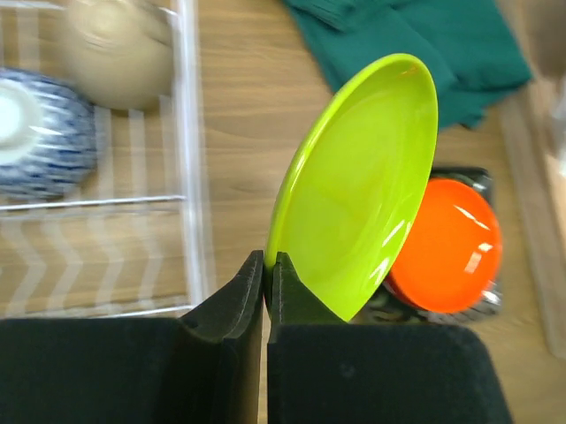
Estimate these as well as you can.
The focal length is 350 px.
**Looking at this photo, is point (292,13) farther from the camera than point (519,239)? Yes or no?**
No

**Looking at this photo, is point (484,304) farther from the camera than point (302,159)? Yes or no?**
Yes

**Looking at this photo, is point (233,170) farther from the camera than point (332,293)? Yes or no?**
Yes

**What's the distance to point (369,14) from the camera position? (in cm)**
About 38.9 centimeters

